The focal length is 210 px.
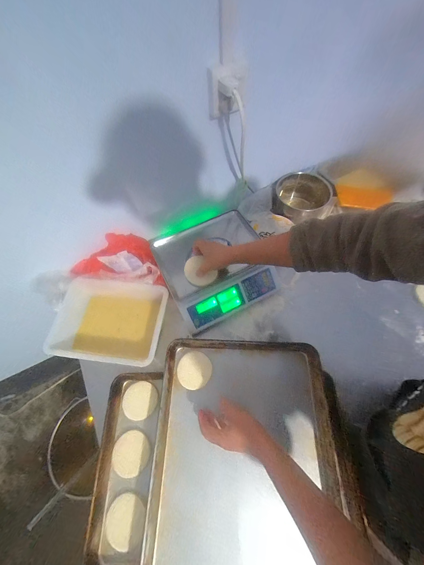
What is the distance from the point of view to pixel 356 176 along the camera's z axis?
0.985 metres

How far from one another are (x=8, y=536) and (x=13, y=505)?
11.4cm

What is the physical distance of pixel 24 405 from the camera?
1296 millimetres

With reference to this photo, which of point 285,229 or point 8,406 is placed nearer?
point 285,229

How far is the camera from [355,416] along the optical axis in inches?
22.03

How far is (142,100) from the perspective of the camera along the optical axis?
517 mm

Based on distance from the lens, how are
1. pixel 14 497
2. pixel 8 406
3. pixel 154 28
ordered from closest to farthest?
pixel 154 28 < pixel 14 497 < pixel 8 406

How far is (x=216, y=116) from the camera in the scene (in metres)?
0.507

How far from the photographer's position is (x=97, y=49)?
1.508 ft

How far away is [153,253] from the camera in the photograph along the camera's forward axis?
0.678m

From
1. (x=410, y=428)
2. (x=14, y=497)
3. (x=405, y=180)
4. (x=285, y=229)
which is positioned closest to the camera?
(x=410, y=428)

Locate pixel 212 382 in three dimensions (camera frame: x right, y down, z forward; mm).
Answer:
(3, 274, 578)

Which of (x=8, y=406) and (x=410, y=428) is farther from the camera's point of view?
(x=8, y=406)

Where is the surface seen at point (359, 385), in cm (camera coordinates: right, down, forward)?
(40.9, 28.6, 58.6)

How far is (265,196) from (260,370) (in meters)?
0.620

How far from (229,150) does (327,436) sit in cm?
77.4

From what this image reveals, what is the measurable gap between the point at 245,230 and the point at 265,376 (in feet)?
1.491

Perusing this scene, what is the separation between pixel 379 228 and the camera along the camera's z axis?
31.6 centimetres

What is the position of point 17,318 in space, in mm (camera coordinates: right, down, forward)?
(-1146, 212, 1245)

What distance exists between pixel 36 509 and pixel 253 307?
4.973 feet

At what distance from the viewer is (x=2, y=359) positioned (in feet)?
4.110

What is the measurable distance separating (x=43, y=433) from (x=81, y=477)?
59.2cm
